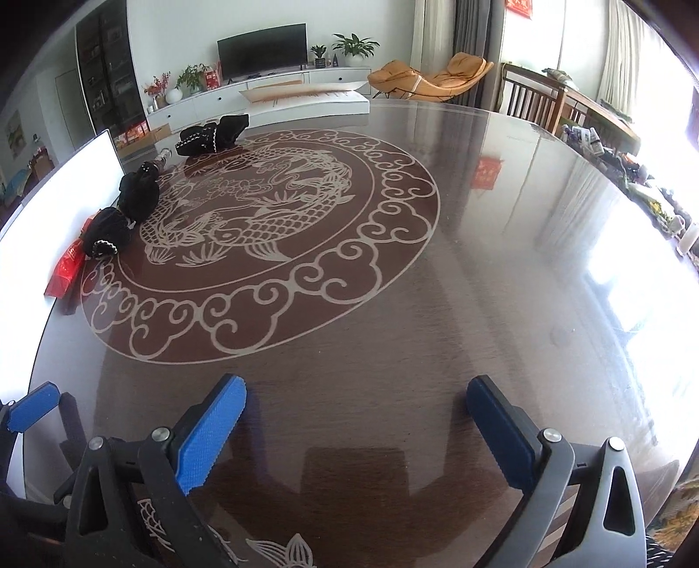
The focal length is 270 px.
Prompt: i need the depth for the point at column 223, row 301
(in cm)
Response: approx. 14.2 cm

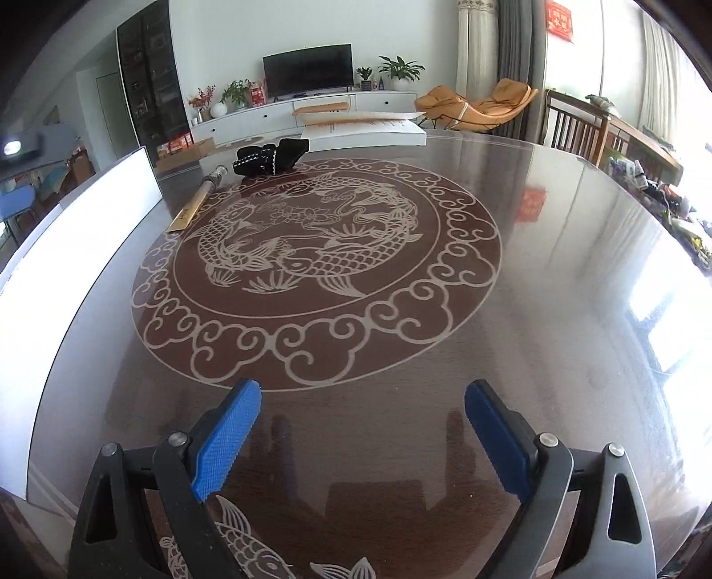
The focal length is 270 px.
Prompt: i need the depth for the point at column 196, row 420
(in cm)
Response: approx. 12.1 cm

